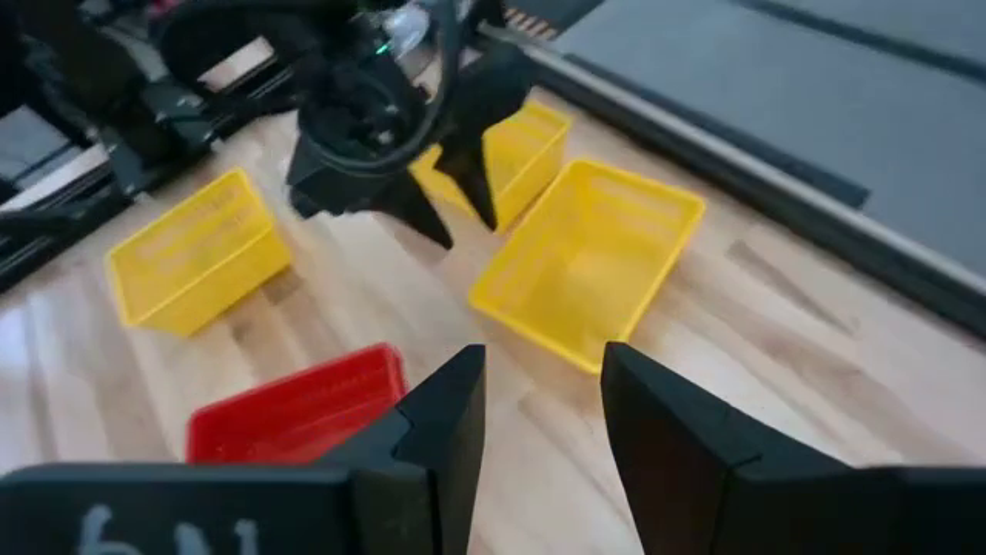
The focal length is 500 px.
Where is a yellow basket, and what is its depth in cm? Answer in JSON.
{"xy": [221, 215], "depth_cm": 53.1}
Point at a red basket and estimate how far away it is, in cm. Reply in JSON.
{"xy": [285, 421], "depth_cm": 37.3}
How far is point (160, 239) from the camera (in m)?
0.512
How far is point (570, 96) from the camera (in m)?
0.524
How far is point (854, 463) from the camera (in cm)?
30.7
